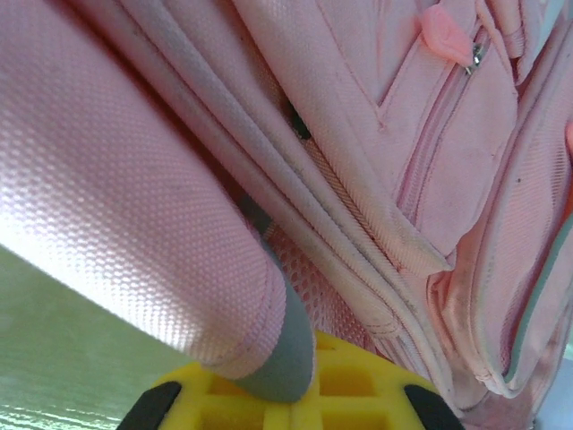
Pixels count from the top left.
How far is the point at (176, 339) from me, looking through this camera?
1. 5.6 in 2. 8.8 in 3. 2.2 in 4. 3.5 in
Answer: 3
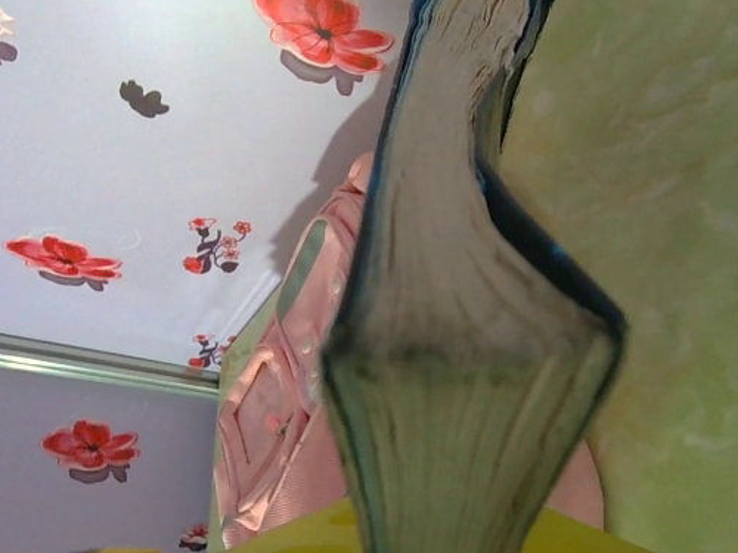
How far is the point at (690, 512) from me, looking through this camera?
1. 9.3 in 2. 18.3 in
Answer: 1
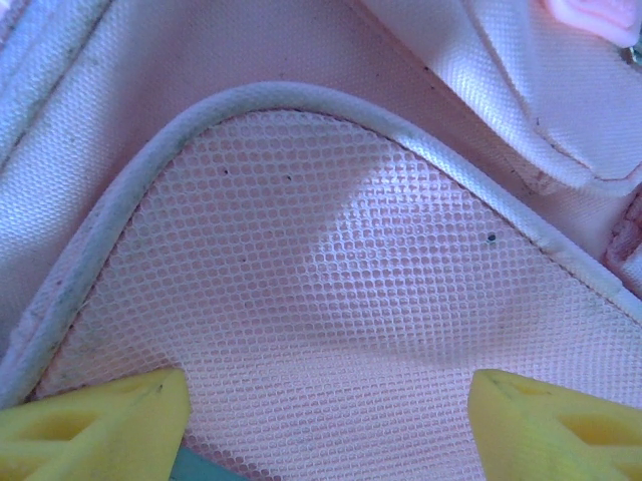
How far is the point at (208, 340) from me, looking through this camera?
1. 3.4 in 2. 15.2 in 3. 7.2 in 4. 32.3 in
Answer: 1
